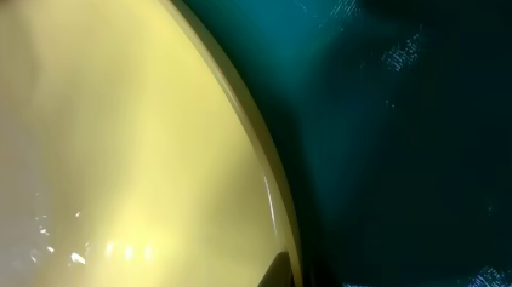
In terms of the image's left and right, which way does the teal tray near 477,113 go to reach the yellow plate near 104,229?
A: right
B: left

B

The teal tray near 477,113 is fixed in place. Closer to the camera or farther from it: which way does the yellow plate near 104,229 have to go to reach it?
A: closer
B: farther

A

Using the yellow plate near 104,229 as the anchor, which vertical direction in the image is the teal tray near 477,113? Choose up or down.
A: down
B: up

B

